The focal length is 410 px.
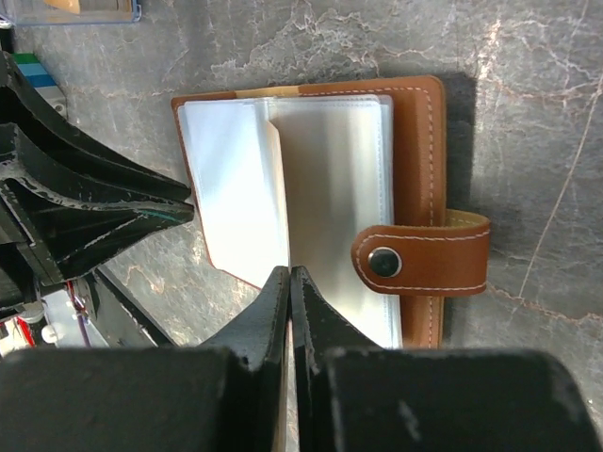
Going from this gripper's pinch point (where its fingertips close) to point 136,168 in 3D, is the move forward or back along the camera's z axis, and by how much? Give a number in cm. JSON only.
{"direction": "forward", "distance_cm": 6.8}

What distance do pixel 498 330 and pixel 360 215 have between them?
2.34 inches

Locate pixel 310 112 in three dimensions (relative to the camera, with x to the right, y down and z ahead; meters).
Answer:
(0.003, -0.041, 0.146)

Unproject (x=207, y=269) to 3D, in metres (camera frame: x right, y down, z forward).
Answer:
(-0.063, 0.029, 0.271)

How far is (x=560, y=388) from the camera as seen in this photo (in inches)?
1.27

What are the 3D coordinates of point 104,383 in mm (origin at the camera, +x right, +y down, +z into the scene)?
(-16, 13, 32)

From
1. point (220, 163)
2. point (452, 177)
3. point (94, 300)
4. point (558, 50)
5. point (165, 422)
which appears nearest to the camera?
point (165, 422)

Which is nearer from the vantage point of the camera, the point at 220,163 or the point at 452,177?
the point at 452,177

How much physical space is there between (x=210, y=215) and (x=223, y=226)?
11 millimetres

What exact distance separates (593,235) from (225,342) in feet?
0.321

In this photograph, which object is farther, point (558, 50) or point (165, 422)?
point (558, 50)

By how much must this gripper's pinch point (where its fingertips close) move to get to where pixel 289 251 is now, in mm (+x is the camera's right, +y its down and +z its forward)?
(-1, -7, 24)

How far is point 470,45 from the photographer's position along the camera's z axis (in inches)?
4.47

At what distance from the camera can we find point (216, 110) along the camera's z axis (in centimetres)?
18.5

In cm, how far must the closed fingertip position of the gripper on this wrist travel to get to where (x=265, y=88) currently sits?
7.7

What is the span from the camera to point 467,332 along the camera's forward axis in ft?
0.473

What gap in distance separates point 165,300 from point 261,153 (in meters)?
0.220

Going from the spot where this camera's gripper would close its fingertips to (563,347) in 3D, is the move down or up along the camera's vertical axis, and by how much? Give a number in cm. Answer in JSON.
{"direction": "down", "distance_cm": 1.9}

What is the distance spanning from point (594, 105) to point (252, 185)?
12.7 cm

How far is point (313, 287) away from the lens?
0.119 metres

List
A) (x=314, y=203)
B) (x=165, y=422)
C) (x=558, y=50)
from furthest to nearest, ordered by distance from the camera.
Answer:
(x=314, y=203) > (x=558, y=50) > (x=165, y=422)

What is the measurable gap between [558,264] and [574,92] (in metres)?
0.047

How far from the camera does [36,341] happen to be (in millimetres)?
902

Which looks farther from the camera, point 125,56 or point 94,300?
point 94,300

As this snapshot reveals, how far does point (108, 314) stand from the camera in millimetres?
486

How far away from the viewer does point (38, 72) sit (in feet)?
1.211

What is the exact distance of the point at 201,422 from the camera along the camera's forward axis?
3.1cm
